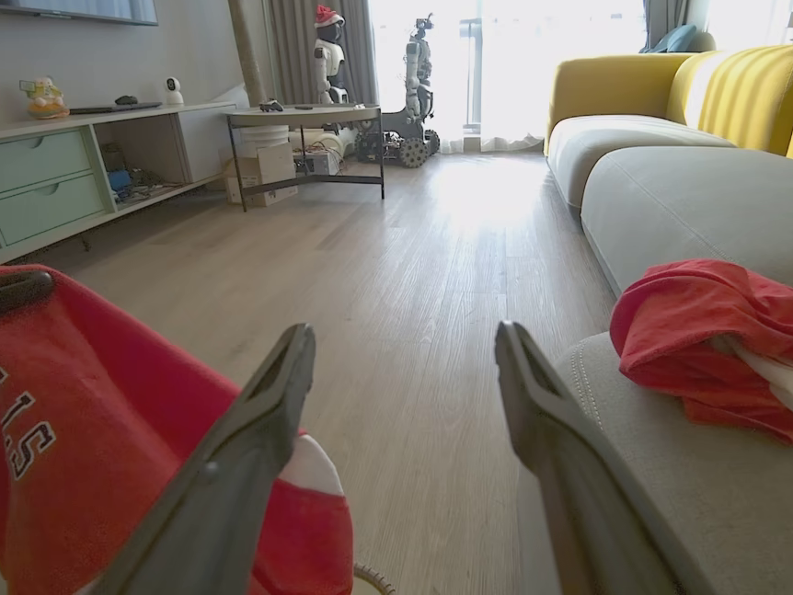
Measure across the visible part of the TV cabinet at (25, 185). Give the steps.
Real size ≈ 41.0 cm
Edge pixels: (16, 125), (35, 249)
Size in the image = √((35 - 16)² + (249 - 125)²) = 125 px
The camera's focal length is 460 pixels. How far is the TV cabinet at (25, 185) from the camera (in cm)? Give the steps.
Distance = focal length · real size / size in the image = 460 · 41.0 / 125 = 150.9 cm
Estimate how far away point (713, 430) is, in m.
0.32
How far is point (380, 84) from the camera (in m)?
4.07
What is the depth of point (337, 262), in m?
1.69
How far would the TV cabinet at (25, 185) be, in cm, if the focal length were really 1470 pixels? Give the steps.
Distance = focal length · real size / size in the image = 1470 · 41.0 / 125 = 482.2 cm
